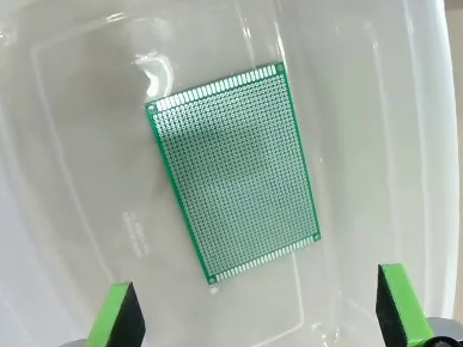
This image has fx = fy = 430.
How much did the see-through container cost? The photo doesn't show what the container cost.
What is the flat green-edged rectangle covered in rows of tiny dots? A blank prototyping circuit board
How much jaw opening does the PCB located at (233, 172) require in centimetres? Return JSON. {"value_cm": 8.0}
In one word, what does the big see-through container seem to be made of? Plastic
